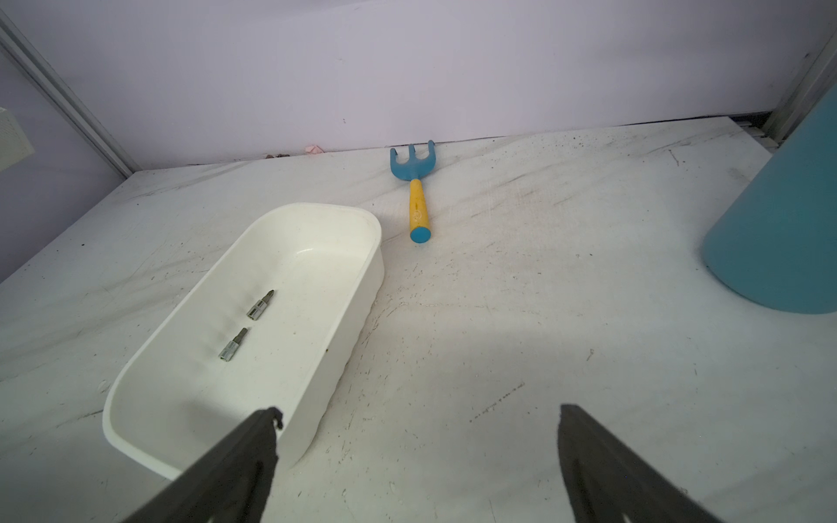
[request] With the yellow handle as reference, answer right or left: where is the white storage box located at (181, 395) in the image?
[reply] Left.
[request] Tell me whether the white storage box located at (181, 395) needs to go down or up in the image to reach the yellow handle.
[reply] Up.
